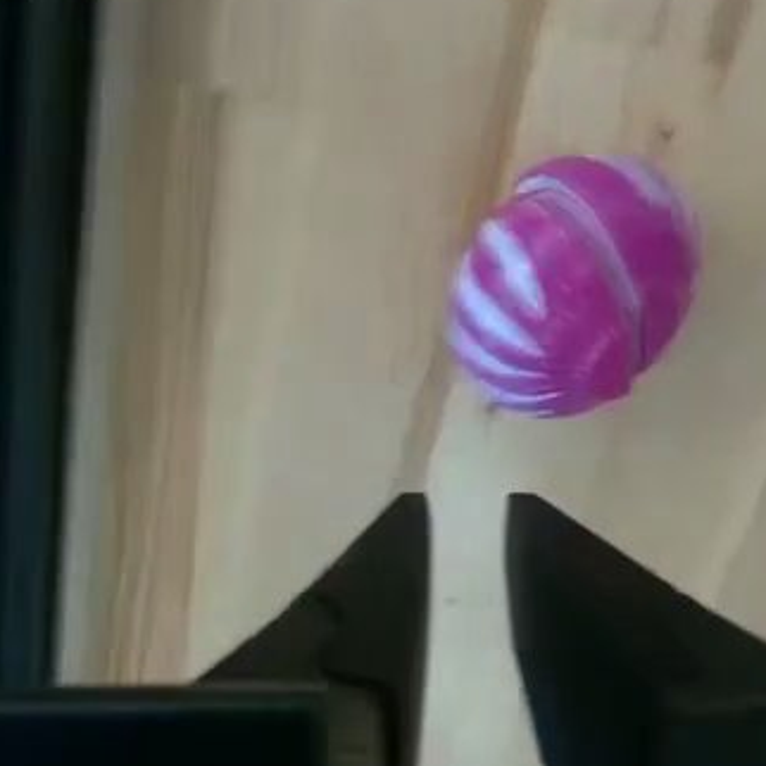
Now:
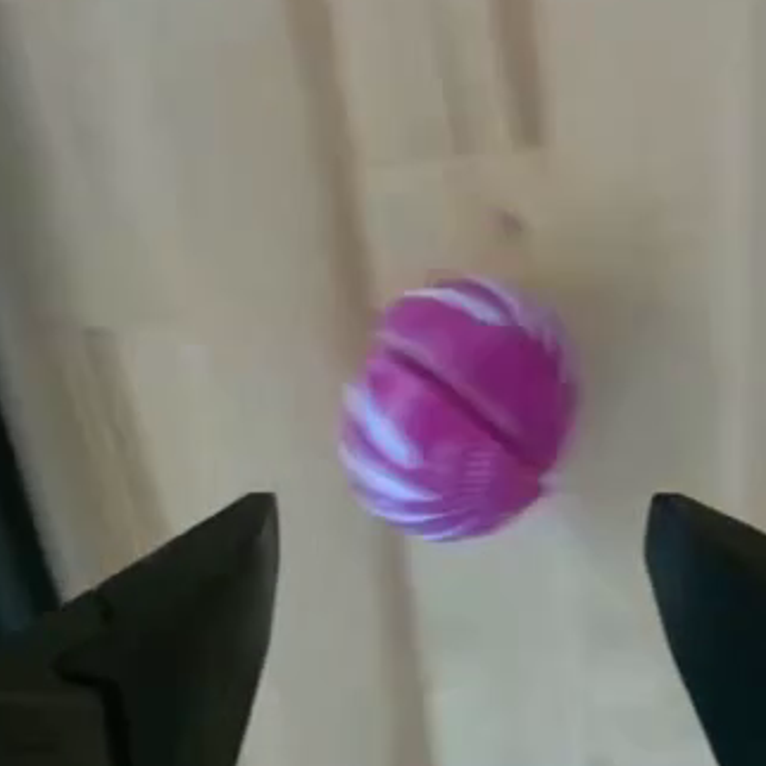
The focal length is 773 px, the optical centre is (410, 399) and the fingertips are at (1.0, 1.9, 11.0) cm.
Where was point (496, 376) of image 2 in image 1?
[642, 257]
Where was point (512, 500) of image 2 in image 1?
[604, 389]
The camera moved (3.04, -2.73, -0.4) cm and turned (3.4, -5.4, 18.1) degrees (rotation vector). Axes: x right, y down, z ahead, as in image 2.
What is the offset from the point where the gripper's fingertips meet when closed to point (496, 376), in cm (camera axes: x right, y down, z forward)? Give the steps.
Match in image 1: (642, 257)
Lens distortion: small
Corrected for the turn = (642, 257) rotated by (-3.4, 5.4, -18.1) degrees = (669, 222)
Disparity in x = 669 − 496 = 173 px
Pixels from centre = 669 − 410 = 259 px
Depth = (focal length × move right − pixels from centre × move ahead) / disparity = (773 × 3.04 − 259 × (-0.4)) / 173 = (2349.92 − (-103.6)) / 173 = 2453.52 / 173 = 14.2 cm
Right of the camera = (x − centre x) × depth / focal length = (496 − 410) × 14.2 / 773 = 1.6 cm
Down from the camera = (y − centre y) × depth / focal length = (376 − 399) × 14.2 / 773 = -0.4 cm
Offset = (right, down, depth) − fingertips = (1.6, -0.4, 14.2) − (1.0, 1.9, 11.0) = (0.6, -2.3, 3.2) cm
Would the fingertips close on that exact spot? no
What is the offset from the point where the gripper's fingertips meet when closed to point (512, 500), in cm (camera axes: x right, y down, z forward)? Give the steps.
Match in image 1: (604, 389)
Lens distortion: small
Corrected for the turn = (604, 389) rotated by (-3.4, 5.4, -18.1) degrees = (676, 361)
Disparity in x = 676 − 512 = 164 px
Pixels from centre = 676 − 410 = 266 px
Depth = (focal length × move right − pixels from centre × move ahead) / disparity = (773 × 3.04 − 266 × (-0.4)) / 164 = (2349.92 − (-106.4)) / 164 = 2456.32 / 164 = 15.0 cm
Right of the camera = (x − centre x) × depth / focal length = (512 − 410) × 15.0 / 773 = 2.0 cm
Down from the camera = (y − centre y) × depth / focal length = (500 − 399) × 15.0 / 773 = 2.0 cm
Offset = (right, down, depth) − fingertips = (2.0, 2.0, 15.0) − (1.0, 1.9, 11.0) = (1.0, 0.1, 4.0) cm
Would the fingertips close on that exact spot? no
